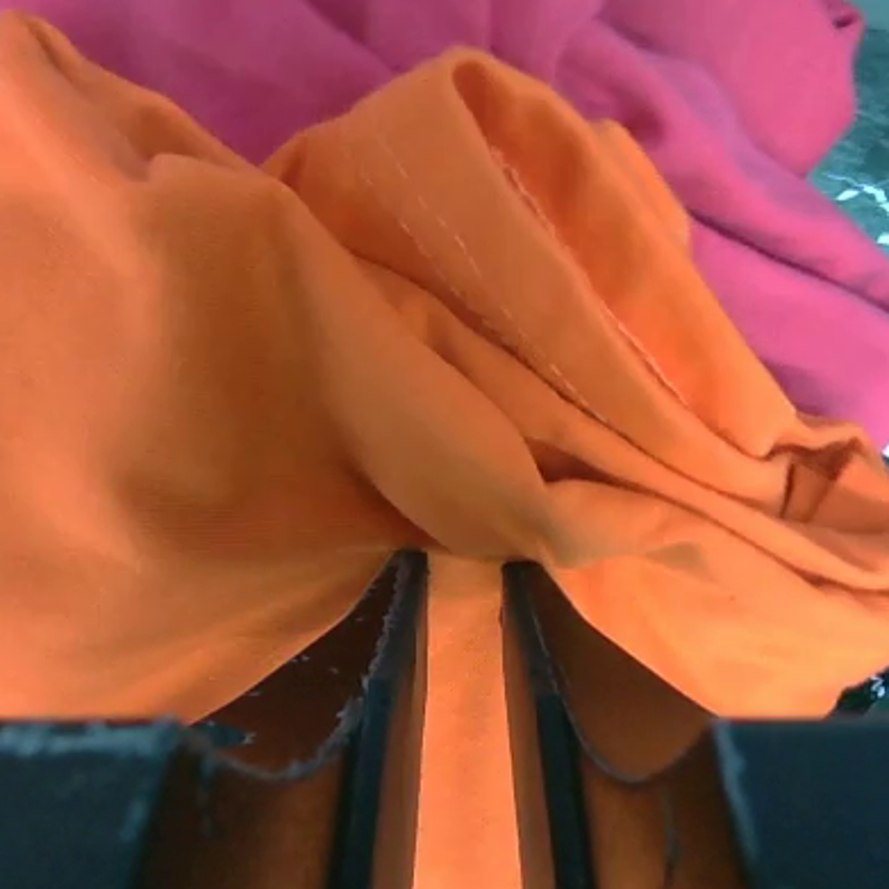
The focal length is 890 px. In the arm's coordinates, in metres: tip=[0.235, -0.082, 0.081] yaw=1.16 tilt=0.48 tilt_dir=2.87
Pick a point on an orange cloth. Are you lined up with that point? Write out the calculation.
Orange cloth: pixel (187, 383)
Where the gripper would land: (462, 571)
Offset right in the picture ≈ -0.041 m
Offset up in the picture ≈ 0.034 m
Picture right, in the arm's axes = (cos(yaw), sin(yaw)) = (cos(1.16), sin(1.16)) = (0.399, 0.917)
Picture up, in the arm's axes = (-sin(yaw), cos(yaw)) = (-0.917, 0.399)
Move = offset right × picture right + offset up × picture up = -0.041 × (0.399, 0.917) + 0.034 × (-0.917, 0.399) = (-0.048, -0.024) m
Goal = tip + move = (0.235, -0.082) + (-0.048, -0.024) = (0.187, -0.106) m
Length of the move = √((-0.048)² + (-0.024)²) = 0.054 m
Lined up (within 0.02 m)? 0.054 ≥ 0.02, so no
